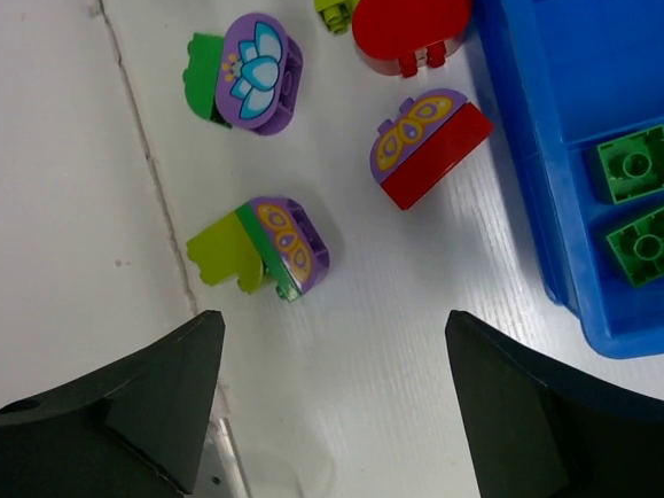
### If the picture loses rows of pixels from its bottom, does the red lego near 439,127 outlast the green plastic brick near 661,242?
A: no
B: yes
B: yes

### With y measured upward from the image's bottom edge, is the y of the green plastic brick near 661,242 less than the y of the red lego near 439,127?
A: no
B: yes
B: yes

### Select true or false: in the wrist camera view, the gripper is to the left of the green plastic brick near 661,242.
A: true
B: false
A: true

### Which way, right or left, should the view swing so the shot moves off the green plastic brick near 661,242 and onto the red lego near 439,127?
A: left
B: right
A: left

